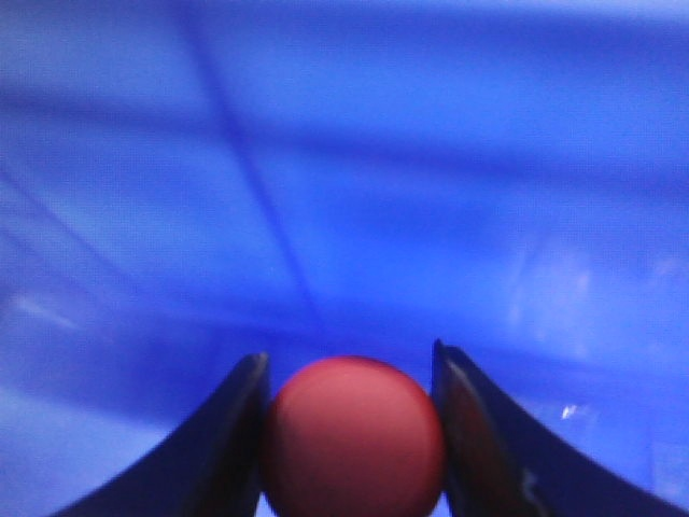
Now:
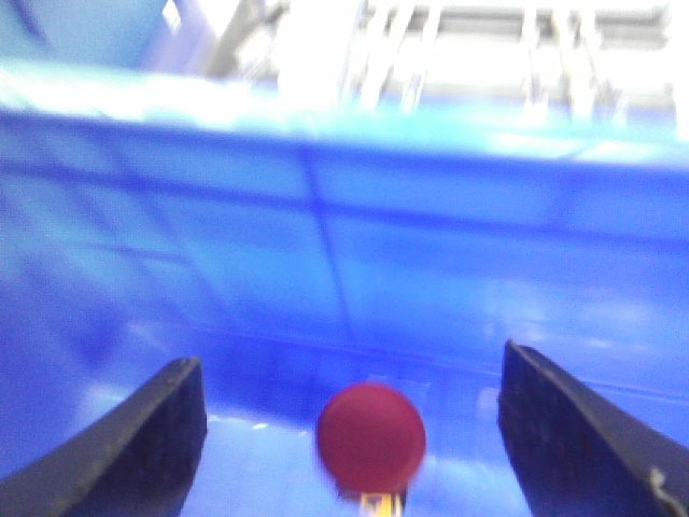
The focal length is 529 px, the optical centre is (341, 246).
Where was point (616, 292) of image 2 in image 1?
out of view
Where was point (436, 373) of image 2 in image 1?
hidden
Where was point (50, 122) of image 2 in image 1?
out of view
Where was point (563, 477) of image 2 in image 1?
on the gripper
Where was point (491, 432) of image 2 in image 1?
hidden
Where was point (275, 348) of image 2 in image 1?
[218, 333]
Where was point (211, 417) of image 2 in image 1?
[126, 431]
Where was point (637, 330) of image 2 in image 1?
out of view
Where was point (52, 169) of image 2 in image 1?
out of view
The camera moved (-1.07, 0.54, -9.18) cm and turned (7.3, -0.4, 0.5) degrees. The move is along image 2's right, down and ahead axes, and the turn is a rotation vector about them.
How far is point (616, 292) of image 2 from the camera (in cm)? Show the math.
Same point in image 1: out of view, so can't triangulate
Depth by eye ≈ 19.9 cm
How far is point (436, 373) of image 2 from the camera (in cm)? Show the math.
Same point in image 1: hidden, so can't triangulate
Depth by eye ≈ 28.6 cm
